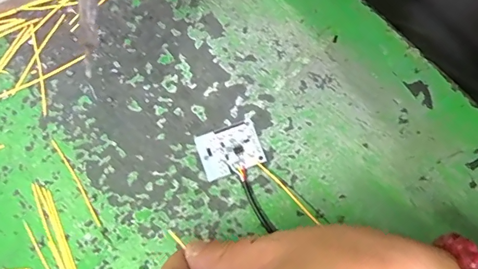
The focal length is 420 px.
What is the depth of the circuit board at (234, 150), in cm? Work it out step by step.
Endpoints: (200, 160), (258, 139)
Physical size: about 3.3 cm
Size in the image = sqrt((258 - 200)^2 + (160 - 139)^2) = 62 px
Distance from the camera = focal length * physical size / size in the image = 420 * 3.3 / 62 = 22.4 cm
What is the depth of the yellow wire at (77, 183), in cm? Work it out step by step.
Endpoints: (53, 140), (101, 227)
Physical size: about 5.2 cm
Size in the image = sqrt((101 - 53)^2 + (227 - 140)^2) = 99 px
Distance from the camera = focal length * physical size / size in the image = 420 * 5.2 / 99 = 22.1 cm
